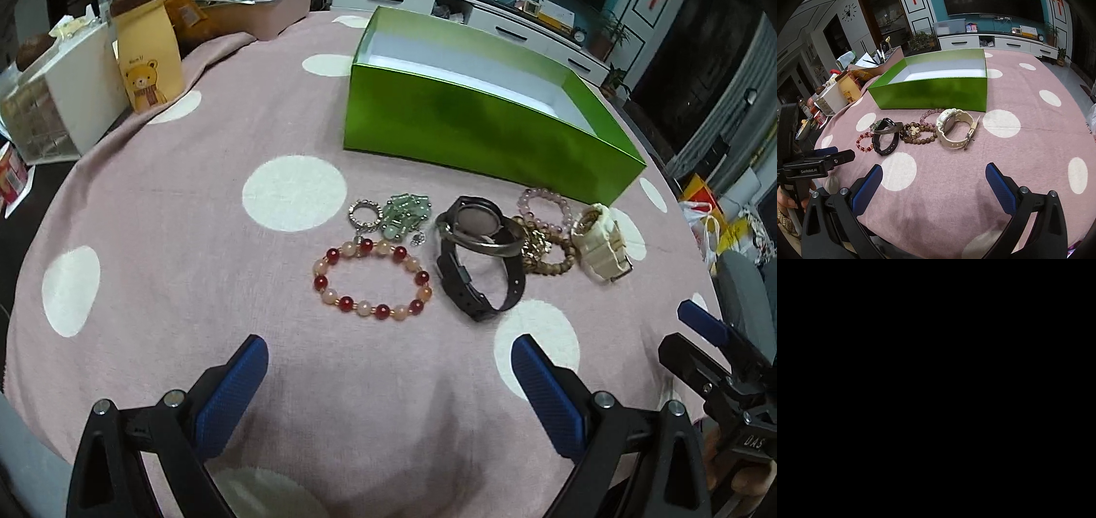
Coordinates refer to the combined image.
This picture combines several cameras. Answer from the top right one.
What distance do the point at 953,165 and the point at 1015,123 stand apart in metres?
0.135

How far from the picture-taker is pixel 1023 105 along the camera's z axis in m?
0.207

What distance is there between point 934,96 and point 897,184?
17.0 cm

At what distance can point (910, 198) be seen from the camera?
15.1 cm

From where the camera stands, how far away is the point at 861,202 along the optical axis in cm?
6.3

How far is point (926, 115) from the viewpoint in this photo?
250mm

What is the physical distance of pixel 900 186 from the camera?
16.6 cm

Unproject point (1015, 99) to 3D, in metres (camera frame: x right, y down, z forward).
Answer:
(0.179, -0.066, 0.224)

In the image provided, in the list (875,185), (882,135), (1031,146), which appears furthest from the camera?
(882,135)

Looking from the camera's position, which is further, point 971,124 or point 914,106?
point 914,106

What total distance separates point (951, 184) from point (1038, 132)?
0.575 feet

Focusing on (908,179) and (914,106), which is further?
(914,106)

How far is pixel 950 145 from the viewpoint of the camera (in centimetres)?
17.9

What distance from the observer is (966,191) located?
0.463 feet

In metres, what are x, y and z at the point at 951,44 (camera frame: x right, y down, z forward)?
(0.247, -1.282, 1.503)

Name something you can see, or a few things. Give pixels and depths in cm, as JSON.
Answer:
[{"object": "green box", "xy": [936, 93], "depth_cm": 22.4}]

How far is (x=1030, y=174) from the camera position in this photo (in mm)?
126

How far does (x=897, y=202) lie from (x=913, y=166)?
0.064 metres
